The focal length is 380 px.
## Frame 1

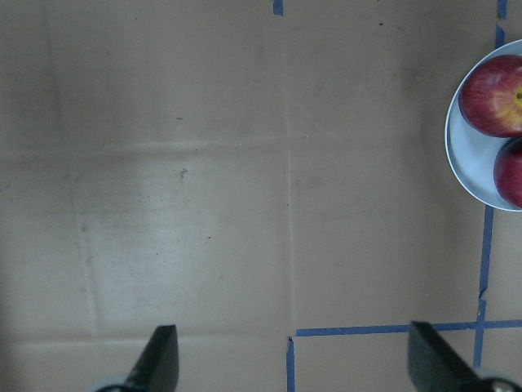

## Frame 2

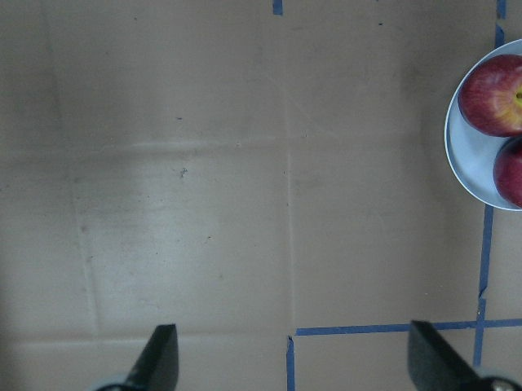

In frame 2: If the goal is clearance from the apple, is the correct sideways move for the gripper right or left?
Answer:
left
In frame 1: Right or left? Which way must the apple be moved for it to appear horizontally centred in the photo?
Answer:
left
